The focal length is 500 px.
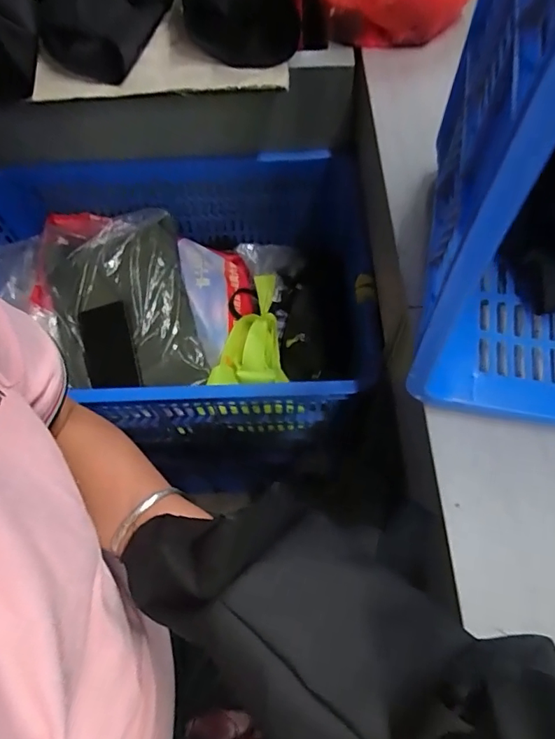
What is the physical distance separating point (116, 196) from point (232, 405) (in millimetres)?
404

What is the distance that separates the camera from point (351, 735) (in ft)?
0.871

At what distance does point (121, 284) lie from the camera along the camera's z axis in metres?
0.795

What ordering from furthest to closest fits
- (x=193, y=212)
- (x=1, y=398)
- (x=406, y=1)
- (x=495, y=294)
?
(x=193, y=212) > (x=406, y=1) > (x=495, y=294) > (x=1, y=398)

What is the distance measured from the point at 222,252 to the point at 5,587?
770mm

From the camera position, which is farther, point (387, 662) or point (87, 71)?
point (87, 71)

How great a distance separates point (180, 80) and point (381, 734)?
2.266 ft

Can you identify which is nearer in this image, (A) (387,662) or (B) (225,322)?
(A) (387,662)

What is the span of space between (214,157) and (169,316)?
25.3 centimetres

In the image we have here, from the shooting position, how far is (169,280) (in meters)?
0.811

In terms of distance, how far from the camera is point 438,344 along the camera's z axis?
391 millimetres

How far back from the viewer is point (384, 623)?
0.288m

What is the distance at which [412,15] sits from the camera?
25.23 inches

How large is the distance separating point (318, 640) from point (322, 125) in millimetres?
682

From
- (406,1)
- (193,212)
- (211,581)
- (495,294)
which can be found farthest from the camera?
(193,212)

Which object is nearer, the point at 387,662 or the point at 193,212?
the point at 387,662

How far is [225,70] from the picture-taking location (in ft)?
2.117

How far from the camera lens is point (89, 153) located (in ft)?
2.448

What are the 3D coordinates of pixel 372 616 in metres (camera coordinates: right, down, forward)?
(0.055, 0.144, 0.290)

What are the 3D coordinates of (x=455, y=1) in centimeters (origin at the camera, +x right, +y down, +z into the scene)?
(22.7, -46.8, 64.8)

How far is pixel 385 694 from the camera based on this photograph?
0.884ft

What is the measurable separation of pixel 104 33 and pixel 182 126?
14.5cm

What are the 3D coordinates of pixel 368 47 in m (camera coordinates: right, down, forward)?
(0.118, -0.420, 0.662)
